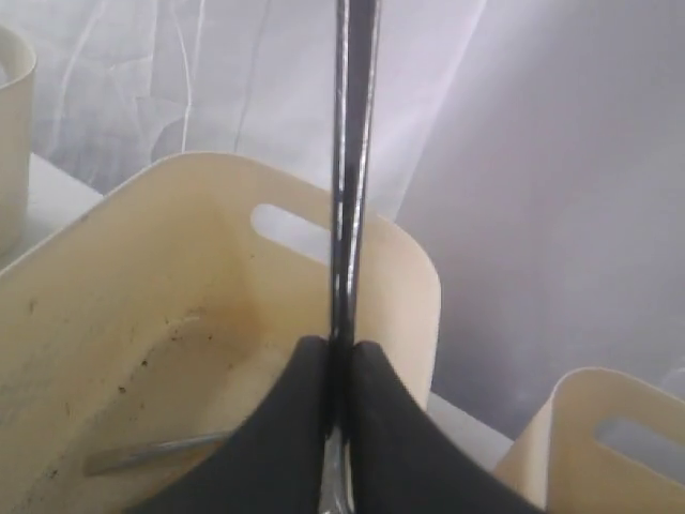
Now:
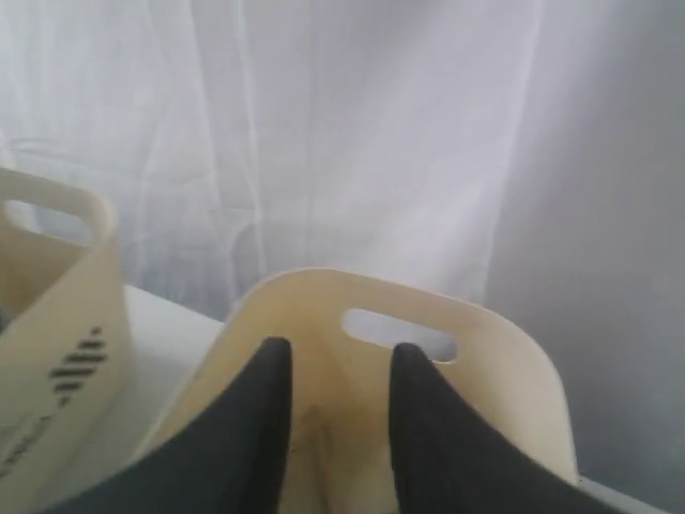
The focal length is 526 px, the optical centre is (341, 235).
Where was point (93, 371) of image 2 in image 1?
out of view
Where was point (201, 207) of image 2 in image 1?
[129, 92]
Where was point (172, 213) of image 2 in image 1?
[97, 93]
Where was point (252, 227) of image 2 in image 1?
[179, 124]
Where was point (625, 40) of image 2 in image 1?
out of view
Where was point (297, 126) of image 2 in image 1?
[244, 23]
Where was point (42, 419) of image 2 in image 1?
out of view
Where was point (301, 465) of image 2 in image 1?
[184, 351]
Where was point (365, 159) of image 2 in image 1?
[307, 72]
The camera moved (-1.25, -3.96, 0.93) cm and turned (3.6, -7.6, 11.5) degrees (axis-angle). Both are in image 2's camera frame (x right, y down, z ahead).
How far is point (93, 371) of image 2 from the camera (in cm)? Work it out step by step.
Same point in image 1: out of view, so can't triangulate
Estimated depth ~ 36.9 cm
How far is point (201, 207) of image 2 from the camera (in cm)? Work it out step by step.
Same point in image 1: (129, 92)
Lens distortion: small
With the camera's turn undone = (129, 92) rotated by (-3.6, 7.6, -11.5) degrees = (189, 168)
Shift in y = 168 - 207 = -39 px
Pixels from centre = 168 - 235 = -67 px
Depth = (focal length * move down - pixels from centre * move ahead) / shift = (526 * (-3.96) - (-67) * 0.93) / (-39) = (-2082.96 - (-62.31)) / (-39) = -2020.65 / (-39) = 51.8 cm
